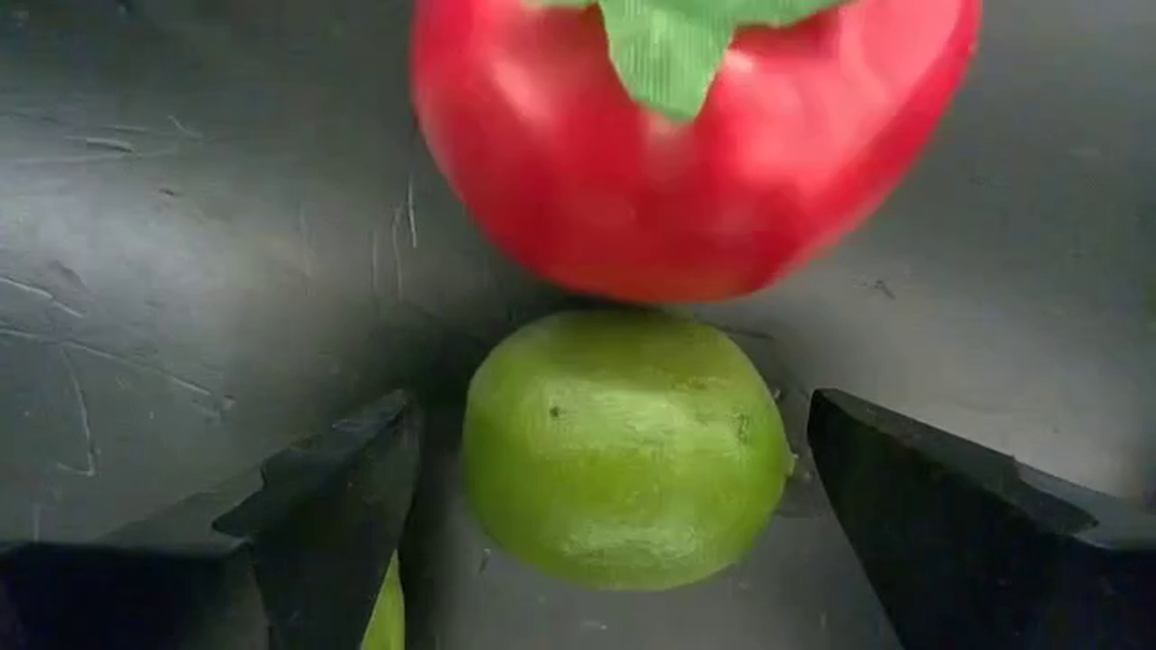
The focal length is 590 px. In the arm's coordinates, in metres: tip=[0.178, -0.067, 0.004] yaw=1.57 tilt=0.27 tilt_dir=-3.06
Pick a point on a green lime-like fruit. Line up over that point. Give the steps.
Green lime-like fruit: at (627, 452)
Spot straight below the gripper: (632, 424)
Error right in the picture ≈ -0.002 m
Error up in the picture ≈ 0.002 m
Picture right, in the arm's axes = (cos(yaw), sin(yaw)) = (cos(1.57), sin(1.57)) = (0.001, 1.000)
Picture up, in the arm's axes = (-sin(yaw), cos(yaw)) = (-1.000, 0.001)
Move = error right · picture right + error up · picture up = -0.002 · (0.001, 1.000) + 0.002 · (-1.000, 0.001) = (-0.002, -0.002) m
New position = tip + move = (0.178, -0.067) + (-0.002, -0.002) = (0.176, -0.069) m
Length of the move = √((-0.002)² + (-0.002)²) = 0.003 m
Lined up before the move (within 0.02 m)? 0.003 < 0.02, so yes
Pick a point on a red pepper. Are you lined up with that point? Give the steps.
Red pepper: at (660, 201)
Spot straight below the gripper: (632, 424)
Error right in the picture ≈ 0.000 m
Error up in the picture ≈ 0.036 m
Picture right, in the arm's axes = (cos(yaw), sin(yaw)) = (cos(1.57), sin(1.57)) = (0.001, 1.000)
Picture up, in the arm's axes = (-sin(yaw), cos(yaw)) = (-1.000, 0.001)
Move = error right · picture right + error up · picture up = 0.000 · (0.001, 1.000) + 0.036 · (-1.000, 0.001) = (-0.036, 0.000) m
New position = tip + move = (0.178, -0.067) + (-0.036, 0.000) = (0.142, -0.067) m
Length of the move = √((-0.036)² + 0.000²) = 0.036 m
Lined up (within 0.02 m)? 0.036 ≥ 0.02, so no
